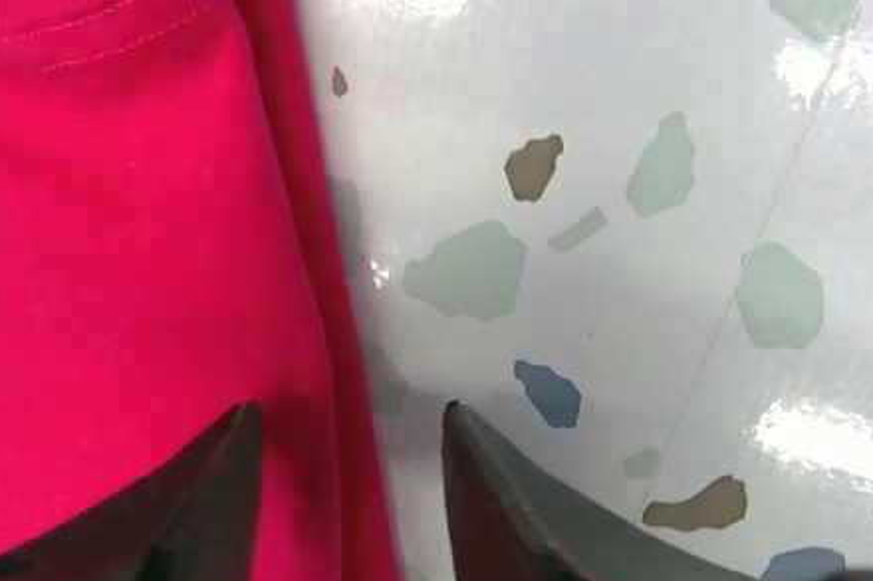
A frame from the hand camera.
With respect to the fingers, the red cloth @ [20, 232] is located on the left.
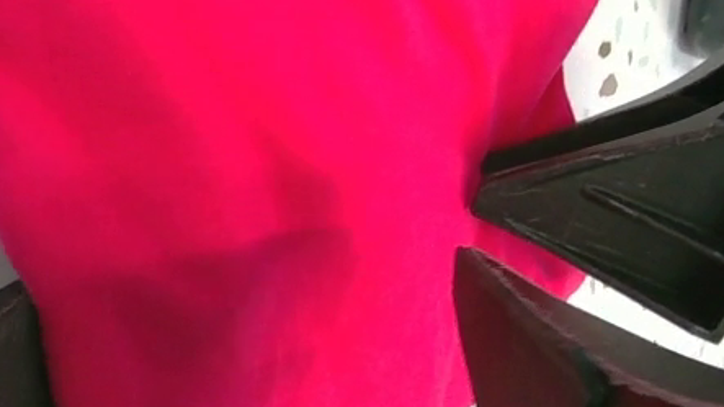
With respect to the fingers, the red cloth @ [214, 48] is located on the left.
